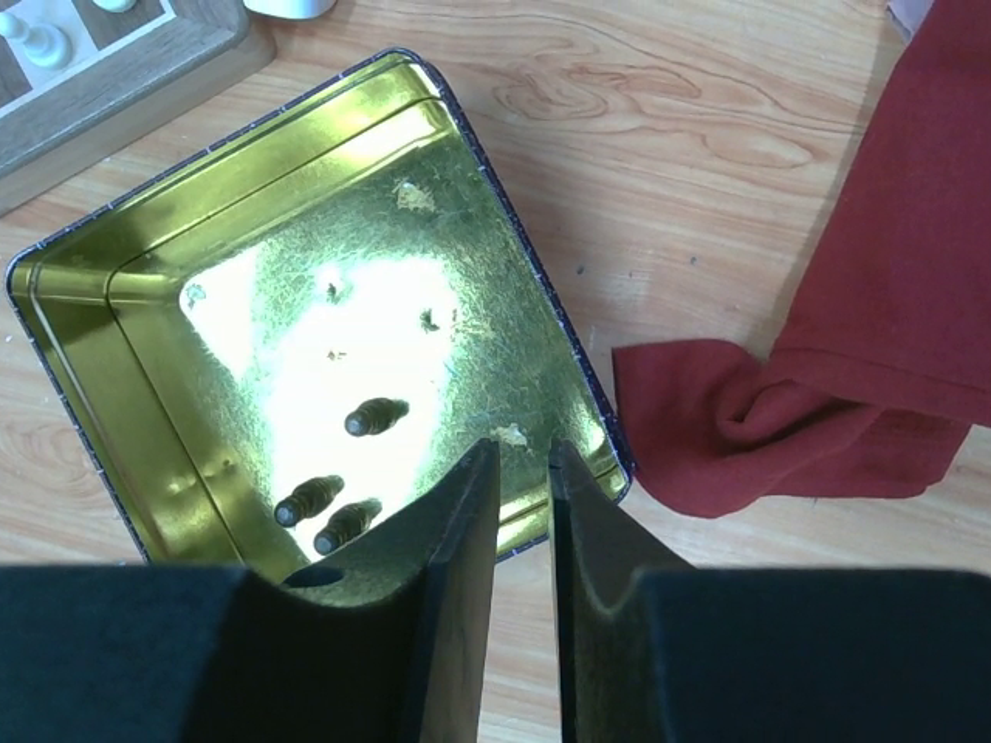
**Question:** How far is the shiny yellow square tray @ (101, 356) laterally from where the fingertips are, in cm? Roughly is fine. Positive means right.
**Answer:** -17

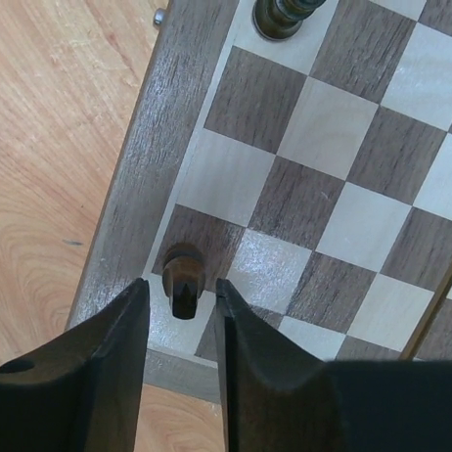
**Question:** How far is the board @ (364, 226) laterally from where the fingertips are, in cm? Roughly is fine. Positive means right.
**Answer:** +7

